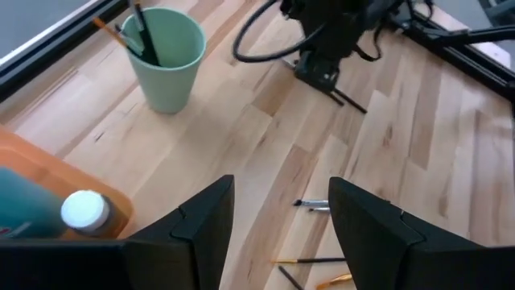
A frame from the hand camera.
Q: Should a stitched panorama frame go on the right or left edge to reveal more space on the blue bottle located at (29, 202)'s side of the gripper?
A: left
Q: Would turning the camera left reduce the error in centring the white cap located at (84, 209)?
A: yes
